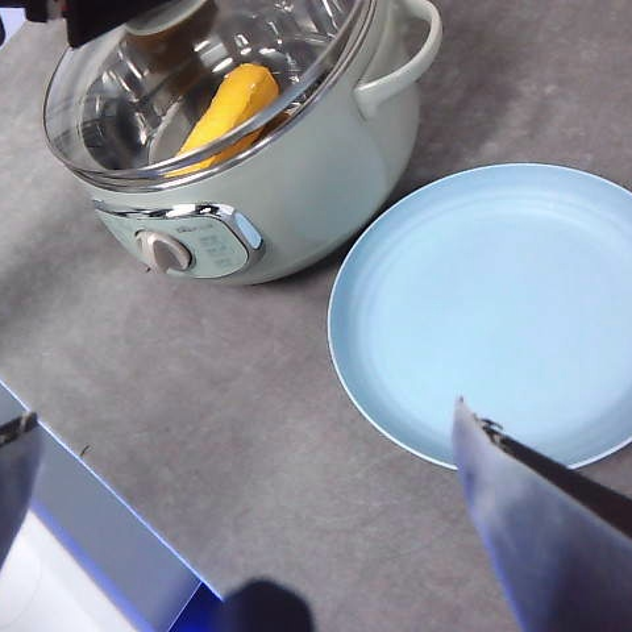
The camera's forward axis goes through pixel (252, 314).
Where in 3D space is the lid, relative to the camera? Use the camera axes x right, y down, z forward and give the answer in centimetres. (-10.2, -16.5, 46.8)
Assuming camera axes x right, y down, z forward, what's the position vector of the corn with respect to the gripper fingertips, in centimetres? (-1.6, -17.6, 29.3)
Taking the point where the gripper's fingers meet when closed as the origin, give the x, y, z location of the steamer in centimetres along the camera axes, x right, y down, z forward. (3.2, -11.1, 21.6)
